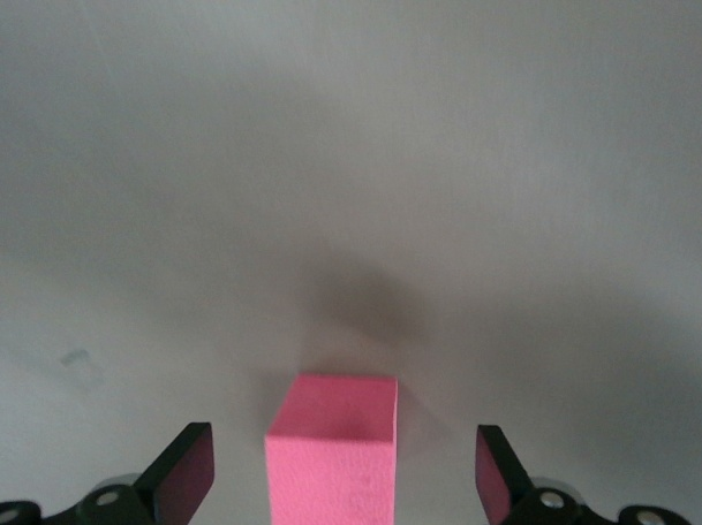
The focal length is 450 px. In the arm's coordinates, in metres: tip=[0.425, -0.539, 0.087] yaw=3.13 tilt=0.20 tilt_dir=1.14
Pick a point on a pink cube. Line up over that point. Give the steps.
Pink cube: pixel (334, 458)
Where the gripper would land: (367, 347)
Gap right in the image ≈ -0.010 m
Gap up in the image ≈ -0.029 m
Image right, in the arm's axes = (cos(yaw), sin(yaw)) = (cos(3.13), sin(3.13)) = (-1.000, 0.012)
Image up, in the arm's axes = (-sin(yaw), cos(yaw)) = (-0.012, -1.000)
Move = gap right * image right + gap up * image up = -0.010 * (-1.000, 0.012) + (-0.029) * (-0.012, -1.000) = (0.010, 0.029) m
Goal = tip + move = (0.425, -0.539) + (0.010, 0.029) = (0.435, -0.510) m
Distance to move = sqrt(0.010^2 + 0.029^2) = 0.031 m
Already lined up (within 0.02 m)? 0.031 >= 0.02, so no
